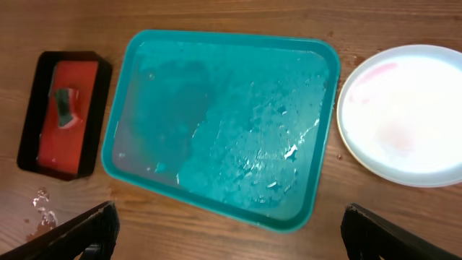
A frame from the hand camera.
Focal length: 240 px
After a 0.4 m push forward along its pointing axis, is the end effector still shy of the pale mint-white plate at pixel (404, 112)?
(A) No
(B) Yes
A

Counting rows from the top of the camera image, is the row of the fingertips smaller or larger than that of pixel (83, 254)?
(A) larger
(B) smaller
B

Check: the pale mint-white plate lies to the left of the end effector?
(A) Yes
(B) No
B

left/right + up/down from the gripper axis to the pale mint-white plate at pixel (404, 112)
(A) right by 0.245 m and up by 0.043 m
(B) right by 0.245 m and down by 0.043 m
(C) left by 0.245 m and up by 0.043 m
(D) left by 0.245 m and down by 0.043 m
B

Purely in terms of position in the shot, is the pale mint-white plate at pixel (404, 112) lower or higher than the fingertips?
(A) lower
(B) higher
B

